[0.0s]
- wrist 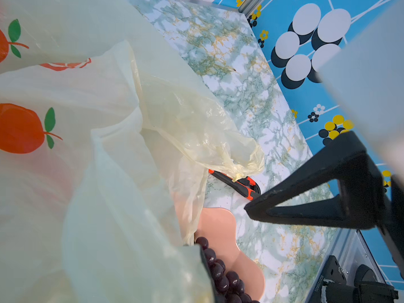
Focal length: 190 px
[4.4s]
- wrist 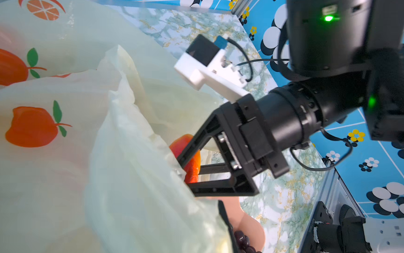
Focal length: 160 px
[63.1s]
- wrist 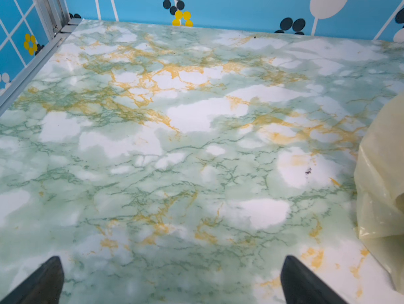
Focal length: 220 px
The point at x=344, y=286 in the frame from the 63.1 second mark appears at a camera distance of 6.7 in.
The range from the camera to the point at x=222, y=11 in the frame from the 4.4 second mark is 24.0 in.
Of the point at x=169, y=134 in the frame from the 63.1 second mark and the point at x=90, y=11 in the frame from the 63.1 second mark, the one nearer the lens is the point at x=169, y=134 in the frame from the 63.1 second mark.
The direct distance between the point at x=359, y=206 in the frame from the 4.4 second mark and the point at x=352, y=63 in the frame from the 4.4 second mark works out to 32.1 in.
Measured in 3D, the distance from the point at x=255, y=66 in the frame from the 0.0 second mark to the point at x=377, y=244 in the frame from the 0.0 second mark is 25.7 in.
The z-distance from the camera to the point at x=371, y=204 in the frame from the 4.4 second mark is 22.9 in.
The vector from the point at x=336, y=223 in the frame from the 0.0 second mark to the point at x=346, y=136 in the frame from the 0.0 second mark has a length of 2.0 in.
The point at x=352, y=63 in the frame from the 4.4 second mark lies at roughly 4.3 in from the camera.
